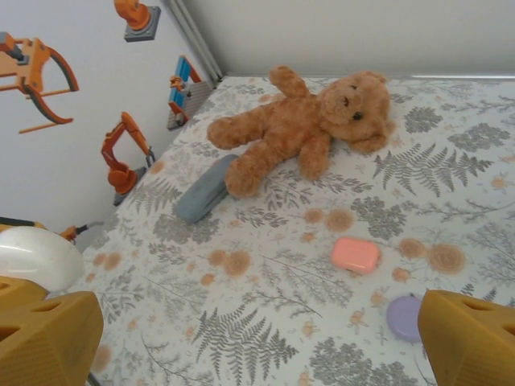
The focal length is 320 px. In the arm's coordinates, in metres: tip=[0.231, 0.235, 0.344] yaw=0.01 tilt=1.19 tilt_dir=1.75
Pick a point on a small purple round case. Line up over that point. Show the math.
Small purple round case: at (405, 318)
Spot straight below the gripper: below the picture
Offset right in the picture ~ 0.045 m
Offset up in the picture ~ 0.086 m
Picture right, in the arm's axes = (cos(yaw), sin(yaw)) = (cos(0.01), sin(0.01)) = (1.000, 0.010)
Picture up, in the arm's axes = (-sin(yaw), cos(yaw)) = (-0.010, 1.000)
Move = offset right * picture right + offset up * picture up = 0.045 * (1.000, 0.010) + 0.086 * (-0.010, 1.000) = (0.044, 0.086) m
Goal = tip + move = (0.231, 0.235) + (0.044, 0.086) = (0.275, 0.321) m
Length of the move = sqrt(0.044**2 + 0.086**2) = 0.097 m
Lined up before the move (within 0.02 m)? 0.097 >= 0.02, so no
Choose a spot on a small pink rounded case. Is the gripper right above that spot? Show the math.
Small pink rounded case: at (355, 255)
Spot straight below the gripper: below the picture
Offset right in the picture ~ 0.006 m
Offset up in the picture ~ 0.172 m
Picture right, in the arm's axes = (cos(yaw), sin(yaw)) = (cos(0.01), sin(0.01)) = (1.000, 0.010)
Picture up, in the arm's axes = (-sin(yaw), cos(yaw)) = (-0.010, 1.000)
Move = offset right * picture right + offset up * picture up = 0.006 * (1.000, 0.010) + 0.172 * (-0.010, 1.000) = (0.004, 0.172) m
Goal = tip + move = (0.231, 0.235) + (0.004, 0.172) = (0.235, 0.407) m
Length of the move = sqrt(0.004**2 + 0.172**2) = 0.172 m
Lined up (within 0.02 m)? 0.172 >= 0.02, so no
